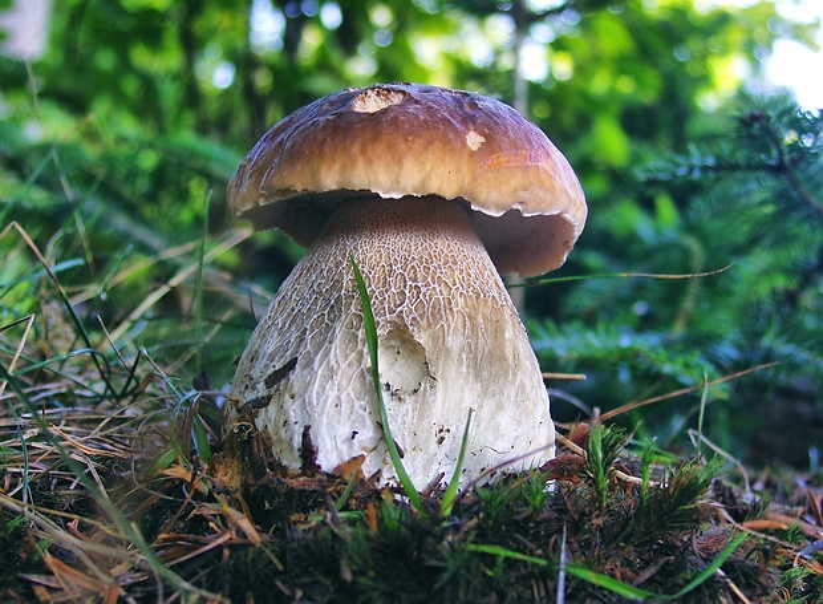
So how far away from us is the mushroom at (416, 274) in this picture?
Somewhere near 26.2 cm.

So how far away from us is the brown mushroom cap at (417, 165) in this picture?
Somewhere near 22.5 cm.

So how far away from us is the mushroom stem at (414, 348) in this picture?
Somewhere near 25.0 cm.

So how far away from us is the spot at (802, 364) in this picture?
Somewhere near 34.2 cm.

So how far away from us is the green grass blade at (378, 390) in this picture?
Somewhere near 21.3 cm.

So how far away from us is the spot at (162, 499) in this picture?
Somewhere near 22.8 cm.

